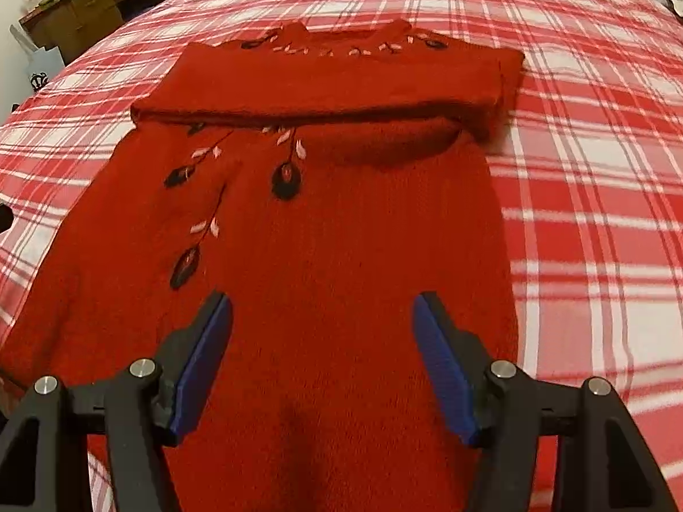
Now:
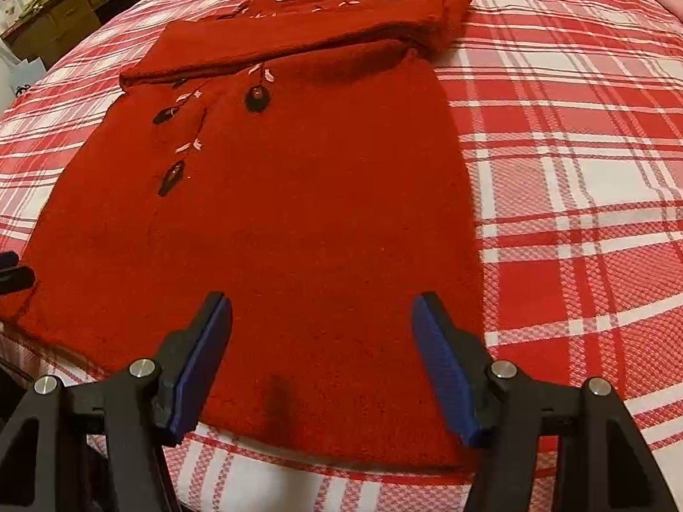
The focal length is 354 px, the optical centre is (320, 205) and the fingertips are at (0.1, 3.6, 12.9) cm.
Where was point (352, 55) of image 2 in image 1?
[397, 133]
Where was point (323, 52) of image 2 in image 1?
[363, 124]
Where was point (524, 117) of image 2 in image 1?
[578, 240]
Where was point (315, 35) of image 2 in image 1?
[352, 97]
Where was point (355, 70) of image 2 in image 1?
[400, 153]
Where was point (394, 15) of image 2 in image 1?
[445, 88]
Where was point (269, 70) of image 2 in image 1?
[301, 141]
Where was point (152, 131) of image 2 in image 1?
[164, 193]
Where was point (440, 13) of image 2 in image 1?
[497, 93]
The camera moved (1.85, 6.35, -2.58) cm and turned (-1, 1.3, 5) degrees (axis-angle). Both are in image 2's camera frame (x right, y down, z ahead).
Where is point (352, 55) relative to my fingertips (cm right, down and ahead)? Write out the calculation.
In image 1: (397, 133)
Lens distortion: too large to triangulate
Estimated depth ≈ 26.5 cm
Right of the camera ≈ 2.5 cm
Down from the camera ≈ -12.0 cm
From the fingertips = (right, down, depth) - fingertips = (2.5, -12.0, 26.5) - (0.1, 3.6, 12.9) = (2.4, -15.6, 13.6) cm
If I closed now, would that point be between the fingertips? no
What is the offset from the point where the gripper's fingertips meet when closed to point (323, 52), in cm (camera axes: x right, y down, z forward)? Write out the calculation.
In image 1: (363, 124)
Lens distortion: too large to triangulate
Estimated depth ≈ 27.0 cm
Right of the camera ≈ 0.2 cm
Down from the camera ≈ -12.6 cm
From the fingertips = (right, down, depth) - fingertips = (0.2, -12.6, 27.0) - (0.1, 3.6, 12.9) = (0.1, -16.2, 14.1) cm
If I closed now, would that point be between the fingertips? no
